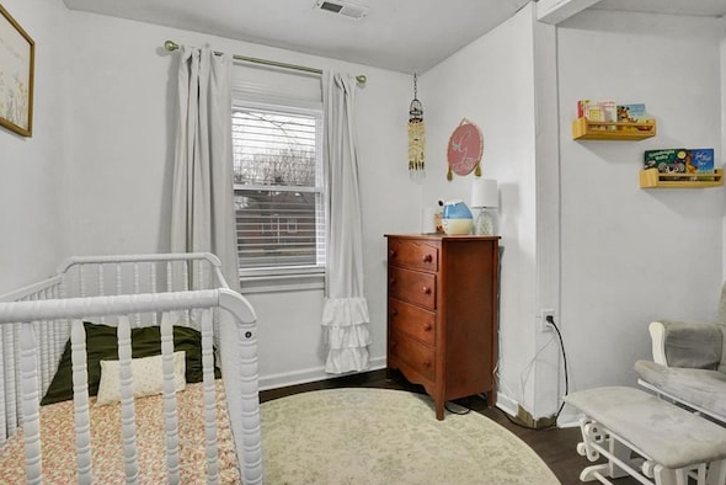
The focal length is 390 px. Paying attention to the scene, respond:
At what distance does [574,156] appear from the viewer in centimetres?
216

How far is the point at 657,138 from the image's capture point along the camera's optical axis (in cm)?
225

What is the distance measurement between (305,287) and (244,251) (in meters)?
0.49

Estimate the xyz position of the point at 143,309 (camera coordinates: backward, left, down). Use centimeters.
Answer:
(-80, 45, 14)

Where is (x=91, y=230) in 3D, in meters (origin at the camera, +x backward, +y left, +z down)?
(-2.25, 1.56, -0.07)

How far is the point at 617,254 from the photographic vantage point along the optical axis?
2.23 meters

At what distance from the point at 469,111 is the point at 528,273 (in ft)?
3.86

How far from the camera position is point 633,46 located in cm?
223

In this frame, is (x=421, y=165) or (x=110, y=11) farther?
(x=421, y=165)

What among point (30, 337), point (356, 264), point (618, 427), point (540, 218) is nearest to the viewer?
point (30, 337)

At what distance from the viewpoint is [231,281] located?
2.39 meters

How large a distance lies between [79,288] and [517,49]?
109 inches

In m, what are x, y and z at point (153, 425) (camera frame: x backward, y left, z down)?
(-1.25, 0.67, 0.59)

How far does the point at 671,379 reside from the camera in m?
1.77

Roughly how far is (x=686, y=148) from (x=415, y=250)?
5.66 feet

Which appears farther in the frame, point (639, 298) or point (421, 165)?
point (421, 165)

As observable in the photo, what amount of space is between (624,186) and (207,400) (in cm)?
241

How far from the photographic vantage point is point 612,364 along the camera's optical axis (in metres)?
2.26

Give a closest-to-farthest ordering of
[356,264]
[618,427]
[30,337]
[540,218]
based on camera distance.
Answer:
[30,337] < [618,427] < [540,218] < [356,264]

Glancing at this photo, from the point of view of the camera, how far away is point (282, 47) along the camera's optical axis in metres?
2.65

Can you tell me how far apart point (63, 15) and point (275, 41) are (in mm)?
1137

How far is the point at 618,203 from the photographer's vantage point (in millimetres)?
2219

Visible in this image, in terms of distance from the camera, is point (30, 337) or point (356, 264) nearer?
point (30, 337)
